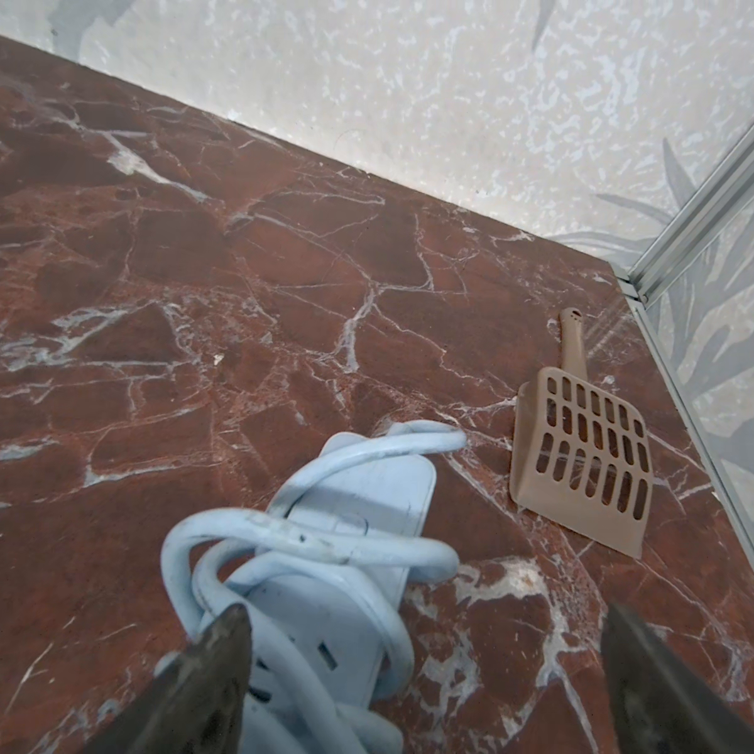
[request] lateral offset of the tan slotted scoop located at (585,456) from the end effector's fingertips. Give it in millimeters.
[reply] The left/right displacement of the tan slotted scoop located at (585,456) relative to the tool tip is 94 millimeters to the right.
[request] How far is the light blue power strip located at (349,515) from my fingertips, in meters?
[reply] Straight-line range from the fingertips to the light blue power strip located at (349,515): 0.056 meters.
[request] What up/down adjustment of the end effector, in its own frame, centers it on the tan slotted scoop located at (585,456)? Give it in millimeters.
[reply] For the arm to point straight at the tan slotted scoop located at (585,456), its up/down shift in the gripper's frame is 62 millimeters down.
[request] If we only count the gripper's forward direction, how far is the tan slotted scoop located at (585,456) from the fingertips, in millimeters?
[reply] Along the gripper's pointing direction, the tan slotted scoop located at (585,456) lies ahead of the fingertips by 143 millimeters.
